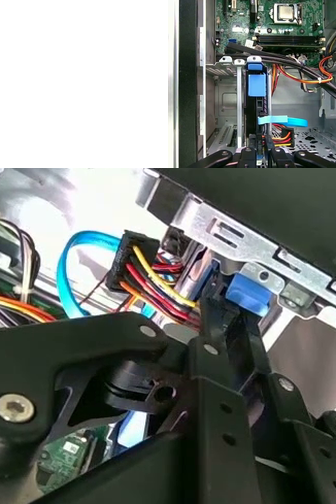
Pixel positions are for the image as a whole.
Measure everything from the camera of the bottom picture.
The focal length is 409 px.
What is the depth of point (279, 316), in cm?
16.3
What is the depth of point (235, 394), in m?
0.100
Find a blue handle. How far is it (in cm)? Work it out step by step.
Pixel: (245, 295)
Edges: (229, 285), (269, 304)
Size in the image = √((269 − 229)² + (304 − 285)²) = 44 px
Actual size ≈ 1.7 cm
Depth = focal length × actual size ÷ size in the image = 409 × 1.7 ÷ 44 = 15.8 cm
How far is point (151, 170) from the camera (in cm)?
12.4
